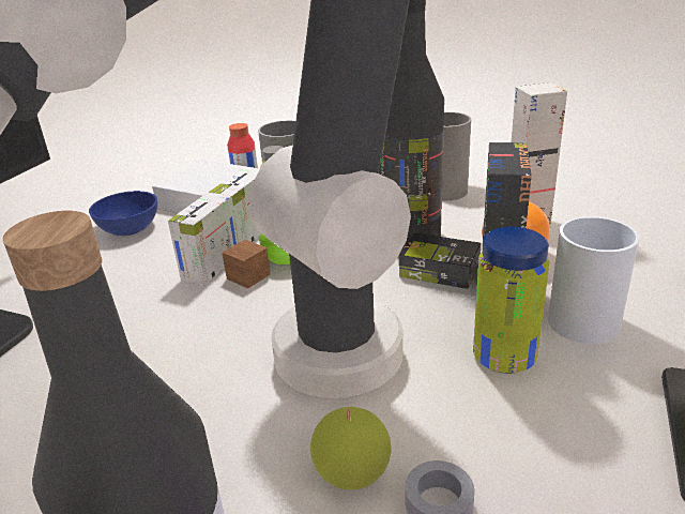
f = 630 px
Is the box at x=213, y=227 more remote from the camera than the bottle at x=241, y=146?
no
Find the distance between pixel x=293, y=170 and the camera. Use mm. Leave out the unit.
515
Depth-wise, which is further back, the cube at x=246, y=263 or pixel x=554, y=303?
cube at x=246, y=263
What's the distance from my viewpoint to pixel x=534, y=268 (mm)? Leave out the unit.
533
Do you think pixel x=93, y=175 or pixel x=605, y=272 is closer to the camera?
pixel x=605, y=272
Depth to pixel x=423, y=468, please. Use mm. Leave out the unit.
476
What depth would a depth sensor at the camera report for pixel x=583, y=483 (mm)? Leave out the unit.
479
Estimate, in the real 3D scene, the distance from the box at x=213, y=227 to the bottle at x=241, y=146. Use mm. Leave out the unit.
263
